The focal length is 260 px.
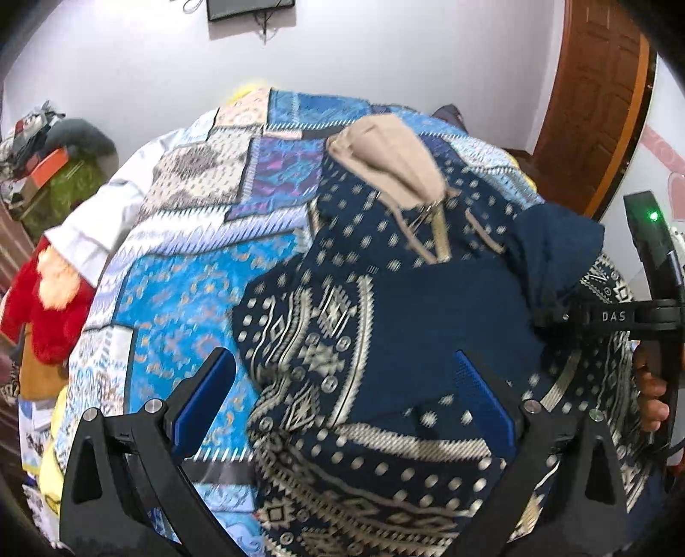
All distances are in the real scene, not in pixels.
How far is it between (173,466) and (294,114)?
0.665 metres

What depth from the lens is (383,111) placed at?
57.4cm

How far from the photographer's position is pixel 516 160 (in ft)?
5.661

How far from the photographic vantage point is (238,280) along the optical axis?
31.0 centimetres

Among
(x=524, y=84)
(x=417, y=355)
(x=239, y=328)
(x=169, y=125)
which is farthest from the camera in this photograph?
(x=524, y=84)

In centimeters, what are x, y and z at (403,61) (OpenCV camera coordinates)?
(34.4, -120.8, 108.5)

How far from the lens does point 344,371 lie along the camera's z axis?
22.4cm

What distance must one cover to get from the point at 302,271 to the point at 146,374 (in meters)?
0.215

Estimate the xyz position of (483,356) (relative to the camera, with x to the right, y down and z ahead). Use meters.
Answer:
(0.128, 0.073, 0.207)

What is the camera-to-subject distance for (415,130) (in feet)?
1.754

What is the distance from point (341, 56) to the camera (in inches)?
40.06

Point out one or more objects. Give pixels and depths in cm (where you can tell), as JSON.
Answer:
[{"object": "red plush toy", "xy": [51, 300]}, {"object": "navy patterned hoodie", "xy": [367, 325], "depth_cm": 25.6}, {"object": "beige hood", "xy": [385, 158], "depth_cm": 32.9}, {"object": "blue patchwork bedspread", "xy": [180, 274], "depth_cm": 30.3}, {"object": "wooden door", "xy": [595, 99]}, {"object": "plain navy sleeve", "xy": [552, 253]}]

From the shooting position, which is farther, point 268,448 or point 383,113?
point 383,113

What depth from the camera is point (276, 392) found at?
22.2 centimetres

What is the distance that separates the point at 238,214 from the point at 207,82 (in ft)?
3.882

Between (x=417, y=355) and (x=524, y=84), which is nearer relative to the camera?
(x=417, y=355)

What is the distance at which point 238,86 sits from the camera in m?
1.008

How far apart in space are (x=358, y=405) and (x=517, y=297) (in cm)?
19.9
